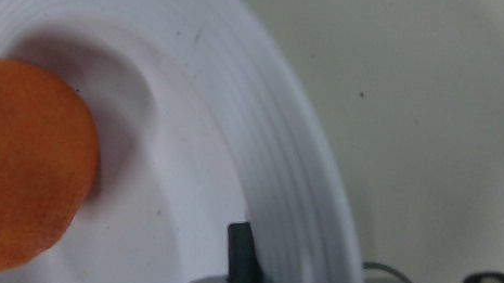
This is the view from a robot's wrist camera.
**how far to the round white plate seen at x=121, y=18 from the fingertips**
87 mm.

